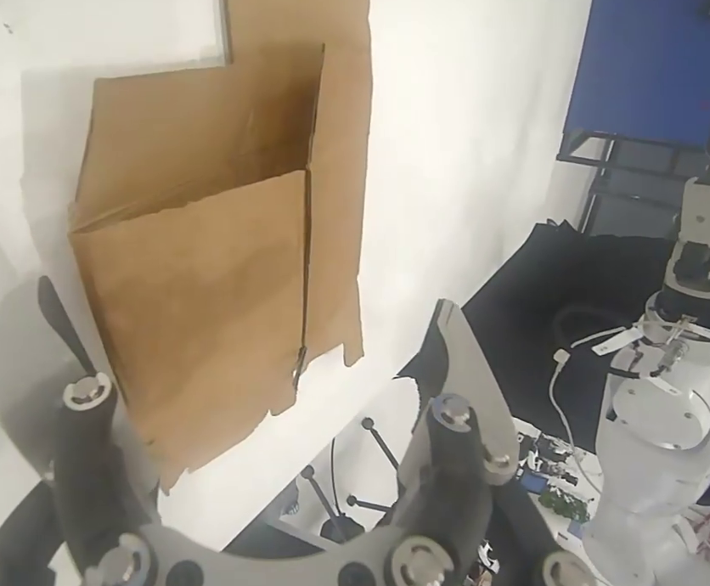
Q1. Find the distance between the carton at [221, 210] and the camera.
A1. 12.3 cm

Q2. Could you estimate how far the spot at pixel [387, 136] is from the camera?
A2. 23.3 cm

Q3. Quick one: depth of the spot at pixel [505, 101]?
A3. 34.9 cm

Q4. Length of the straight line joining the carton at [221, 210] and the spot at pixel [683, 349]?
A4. 39.7 cm

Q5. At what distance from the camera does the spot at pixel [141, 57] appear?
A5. 11.2 cm

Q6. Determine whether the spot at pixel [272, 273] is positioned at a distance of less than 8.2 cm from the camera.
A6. no

